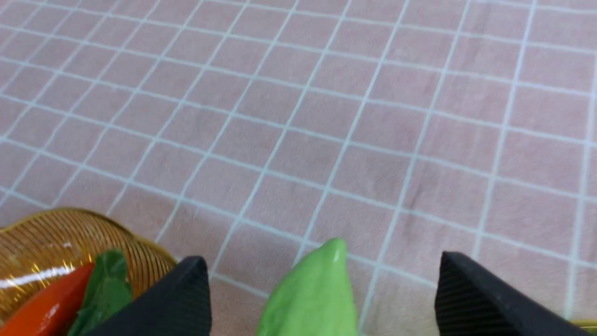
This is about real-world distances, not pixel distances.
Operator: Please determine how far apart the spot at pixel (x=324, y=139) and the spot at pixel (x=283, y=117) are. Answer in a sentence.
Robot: The vector from the spot at pixel (x=324, y=139) to the spot at pixel (x=283, y=117) has a length of 0.042 m.
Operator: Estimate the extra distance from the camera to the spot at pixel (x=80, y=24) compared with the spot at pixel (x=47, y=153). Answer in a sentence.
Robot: Seen from the camera, the spot at pixel (x=80, y=24) lies further off than the spot at pixel (x=47, y=153) by about 0.090 m.
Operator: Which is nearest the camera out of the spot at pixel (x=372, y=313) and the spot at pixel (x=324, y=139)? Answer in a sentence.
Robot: Between the spot at pixel (x=372, y=313) and the spot at pixel (x=324, y=139), the one more in the foreground is the spot at pixel (x=372, y=313).
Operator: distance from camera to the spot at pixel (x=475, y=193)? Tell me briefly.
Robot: The depth of the spot at pixel (x=475, y=193) is 0.281 m.
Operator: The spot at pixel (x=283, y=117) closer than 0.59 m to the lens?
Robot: yes
